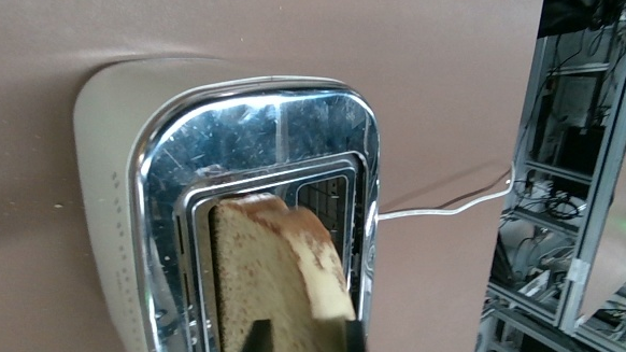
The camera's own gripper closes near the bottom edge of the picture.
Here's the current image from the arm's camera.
Input: How far ahead of the fingertips, along the gripper's axis, is the bread at column 274, row 285?
Output: about 1.7 centimetres
Input: What translation, sideways and vertical only, points the jaws at the toaster at column 108, row 199?
Output: left 10.3 centimetres, up 5.0 centimetres
Input: What two moves in the plane normal to the approach direction would put the TCP in line with the bread at column 274, row 285?
Output: left 1.5 centimetres, up 1.7 centimetres
